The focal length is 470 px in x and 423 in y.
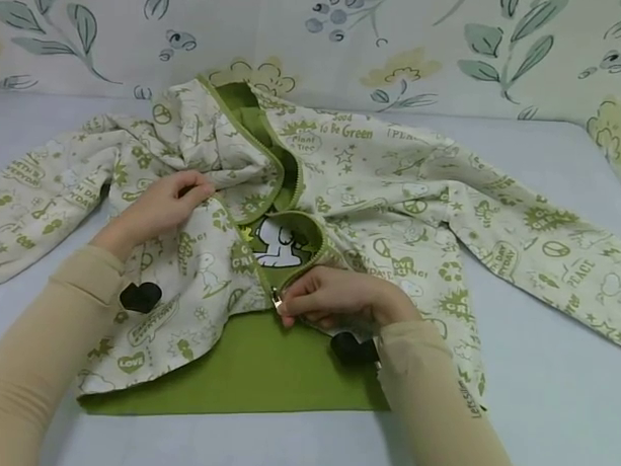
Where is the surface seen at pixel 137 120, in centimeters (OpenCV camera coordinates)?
(-23.8, -17.2, 62.1)

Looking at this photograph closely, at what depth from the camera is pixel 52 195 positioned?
58.0 cm

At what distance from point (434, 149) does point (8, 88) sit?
2.118 feet

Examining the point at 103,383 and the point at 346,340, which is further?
the point at 346,340

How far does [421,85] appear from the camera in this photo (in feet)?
2.415

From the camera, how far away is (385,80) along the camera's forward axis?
70.9 centimetres

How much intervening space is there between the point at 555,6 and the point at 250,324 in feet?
1.865

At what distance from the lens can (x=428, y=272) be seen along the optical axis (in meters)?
0.607

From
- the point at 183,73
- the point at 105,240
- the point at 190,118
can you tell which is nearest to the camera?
the point at 105,240

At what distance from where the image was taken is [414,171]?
2.228 feet

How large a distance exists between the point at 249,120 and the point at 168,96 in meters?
0.127

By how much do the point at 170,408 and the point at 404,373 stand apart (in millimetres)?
230

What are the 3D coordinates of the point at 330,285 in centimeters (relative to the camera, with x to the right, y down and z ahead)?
(1.9, 5.9, 49.6)

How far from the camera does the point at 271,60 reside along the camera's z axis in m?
0.675

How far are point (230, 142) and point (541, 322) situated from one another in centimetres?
43.4

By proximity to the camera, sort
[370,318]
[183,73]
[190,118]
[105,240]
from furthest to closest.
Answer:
[183,73] → [190,118] → [370,318] → [105,240]

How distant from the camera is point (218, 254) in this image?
19.48 inches

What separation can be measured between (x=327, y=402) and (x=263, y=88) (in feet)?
1.643

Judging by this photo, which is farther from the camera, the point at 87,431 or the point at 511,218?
the point at 511,218

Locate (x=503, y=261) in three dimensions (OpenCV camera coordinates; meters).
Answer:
(0.239, 0.037, 0.631)

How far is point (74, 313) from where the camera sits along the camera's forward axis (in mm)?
383

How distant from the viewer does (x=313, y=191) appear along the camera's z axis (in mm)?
584

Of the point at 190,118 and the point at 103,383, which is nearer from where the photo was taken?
the point at 103,383
